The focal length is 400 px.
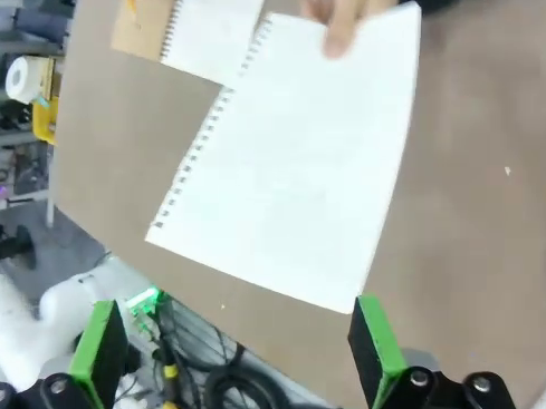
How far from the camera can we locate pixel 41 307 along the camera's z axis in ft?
2.243

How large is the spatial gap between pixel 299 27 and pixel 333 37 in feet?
0.112

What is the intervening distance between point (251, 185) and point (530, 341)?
357 mm

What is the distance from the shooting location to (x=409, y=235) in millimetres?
422

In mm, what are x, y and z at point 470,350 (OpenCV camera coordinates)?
(226, 166, 405)

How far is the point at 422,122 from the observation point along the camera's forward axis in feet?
1.285

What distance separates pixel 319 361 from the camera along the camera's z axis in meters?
0.517

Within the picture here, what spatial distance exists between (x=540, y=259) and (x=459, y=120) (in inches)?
6.53

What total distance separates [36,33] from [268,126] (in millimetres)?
2669

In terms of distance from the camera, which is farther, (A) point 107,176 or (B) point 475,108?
(A) point 107,176

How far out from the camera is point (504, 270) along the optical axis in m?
0.373

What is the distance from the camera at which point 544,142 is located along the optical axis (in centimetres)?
32.9

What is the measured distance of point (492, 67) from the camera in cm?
34.2

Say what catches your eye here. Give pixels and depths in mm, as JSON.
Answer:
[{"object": "sheet", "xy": [295, 174], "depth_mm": 252}]

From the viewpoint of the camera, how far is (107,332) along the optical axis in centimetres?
11.7

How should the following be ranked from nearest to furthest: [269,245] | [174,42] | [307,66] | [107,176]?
1. [269,245]
2. [307,66]
3. [174,42]
4. [107,176]

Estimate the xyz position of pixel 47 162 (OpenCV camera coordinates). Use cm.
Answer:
(-147.8, -28.4, 237.2)
